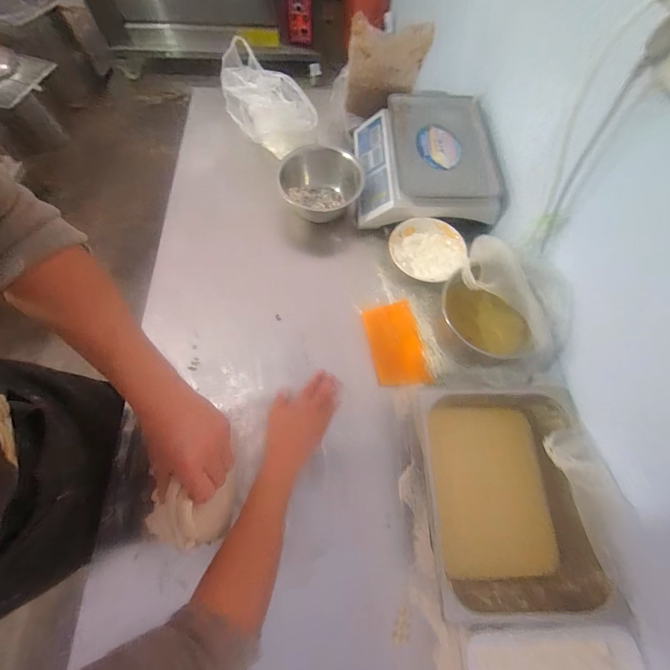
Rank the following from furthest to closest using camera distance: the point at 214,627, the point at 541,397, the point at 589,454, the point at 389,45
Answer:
the point at 389,45, the point at 541,397, the point at 589,454, the point at 214,627

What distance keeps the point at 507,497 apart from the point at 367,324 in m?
0.435

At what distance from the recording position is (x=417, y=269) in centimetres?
69.1

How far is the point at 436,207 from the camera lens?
68.2cm

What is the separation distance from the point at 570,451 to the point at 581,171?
440mm

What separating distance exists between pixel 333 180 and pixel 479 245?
413 millimetres

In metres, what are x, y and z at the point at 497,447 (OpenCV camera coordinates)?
(0.352, 0.244, 0.651)

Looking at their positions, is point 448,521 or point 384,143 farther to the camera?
point 384,143

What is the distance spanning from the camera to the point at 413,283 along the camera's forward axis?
70.2cm

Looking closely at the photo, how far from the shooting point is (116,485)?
53.2 centimetres

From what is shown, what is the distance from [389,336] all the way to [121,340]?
1.580ft

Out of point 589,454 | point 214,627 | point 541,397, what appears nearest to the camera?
point 214,627

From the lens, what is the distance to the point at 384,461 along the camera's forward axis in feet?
1.978

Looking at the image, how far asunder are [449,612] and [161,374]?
0.514 meters

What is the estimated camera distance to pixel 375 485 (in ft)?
1.948

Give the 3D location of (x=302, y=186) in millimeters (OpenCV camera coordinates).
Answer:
(-82, -382, 773)

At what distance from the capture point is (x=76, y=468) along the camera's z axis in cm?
49.1

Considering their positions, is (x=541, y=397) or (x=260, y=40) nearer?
(x=541, y=397)

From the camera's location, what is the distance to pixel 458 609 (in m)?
0.427

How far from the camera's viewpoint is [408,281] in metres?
0.704

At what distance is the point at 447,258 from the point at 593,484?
19.26 inches

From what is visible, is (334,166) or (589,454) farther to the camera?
(334,166)

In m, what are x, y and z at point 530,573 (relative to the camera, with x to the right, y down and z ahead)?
(0.307, 0.374, 0.471)
